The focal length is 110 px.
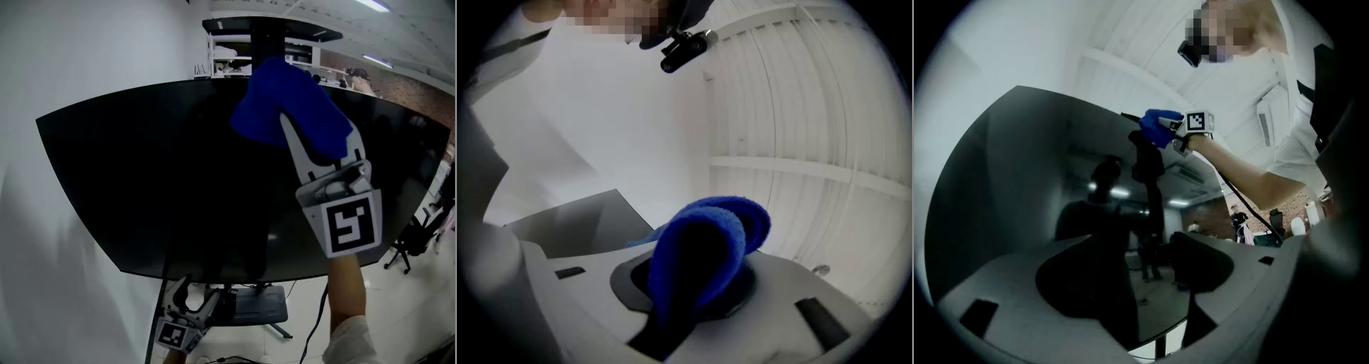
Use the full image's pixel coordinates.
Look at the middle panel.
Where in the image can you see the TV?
[574, 224]

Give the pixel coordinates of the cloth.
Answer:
(702, 253)

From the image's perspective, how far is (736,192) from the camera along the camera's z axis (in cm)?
132.0

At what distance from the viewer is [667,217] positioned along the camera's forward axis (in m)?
1.032
